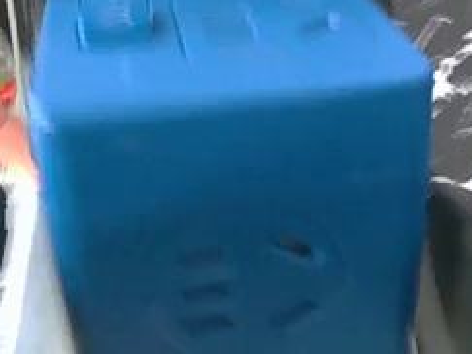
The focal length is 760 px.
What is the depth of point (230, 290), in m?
0.118
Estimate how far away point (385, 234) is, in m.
0.117
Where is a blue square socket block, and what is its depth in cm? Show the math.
Location: (232, 119)
Edges: (42, 202), (428, 158)
Size in pixels = sqrt((428 - 42)**2 + (202 - 158)**2) = 388 px
Real size ~ 5.7 cm
Depth = focal length * real size / size in pixels = 760 * 5.7 / 388 = 11.2 cm
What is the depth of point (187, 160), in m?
0.107
